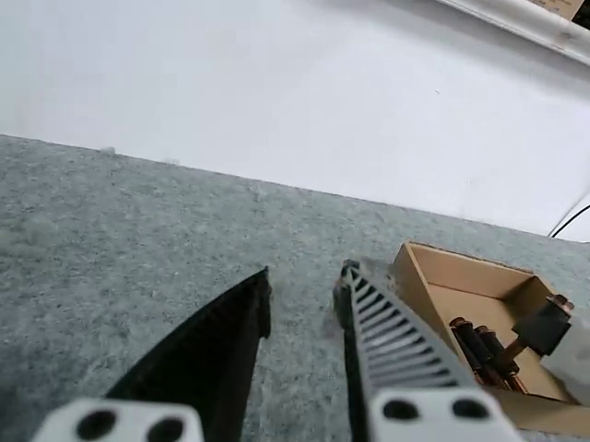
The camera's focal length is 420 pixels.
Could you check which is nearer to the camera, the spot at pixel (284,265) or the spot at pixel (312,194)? The spot at pixel (284,265)
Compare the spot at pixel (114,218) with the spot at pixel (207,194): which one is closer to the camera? The spot at pixel (114,218)
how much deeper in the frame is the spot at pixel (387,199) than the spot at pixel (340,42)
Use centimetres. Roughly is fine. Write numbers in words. Thirteen centimetres
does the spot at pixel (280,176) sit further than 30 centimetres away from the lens Yep
